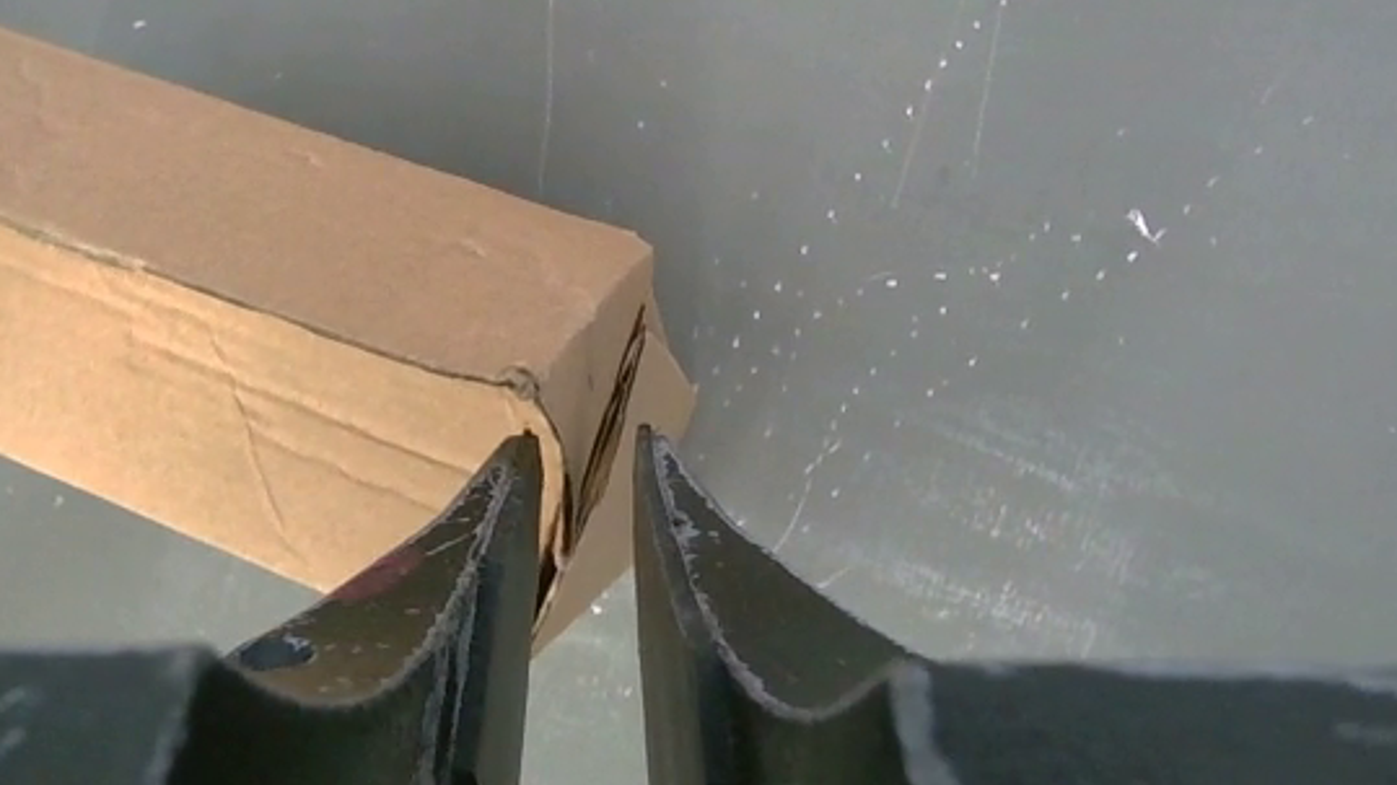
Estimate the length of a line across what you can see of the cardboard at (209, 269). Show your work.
Real span ≈ 7.8 cm
Endpoints: (131, 508), (260, 114)
Apparent span = √((260 − 131)² + (508 − 114)²) = 415 px
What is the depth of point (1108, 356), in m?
0.328
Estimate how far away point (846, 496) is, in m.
0.338
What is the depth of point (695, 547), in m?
0.100
